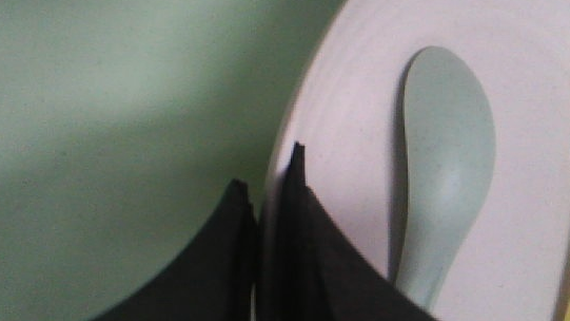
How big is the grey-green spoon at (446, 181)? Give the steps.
Physical span ~ 8.4 cm
Endpoints: (443, 279), (452, 53)
Apparent span = sqrt((452 - 443)**2 + (279 - 53)**2) = 226 px
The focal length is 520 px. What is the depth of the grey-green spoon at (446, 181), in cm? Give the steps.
Depth = focal length * physical span / apparent span = 520 * 8.4 / 226 = 19.3 cm
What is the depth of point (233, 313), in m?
0.077
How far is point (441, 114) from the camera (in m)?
0.190
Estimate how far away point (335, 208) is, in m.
0.168
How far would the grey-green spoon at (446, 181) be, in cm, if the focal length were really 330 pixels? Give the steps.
Depth = focal length * physical span / apparent span = 330 * 8.4 / 226 = 12.3 cm
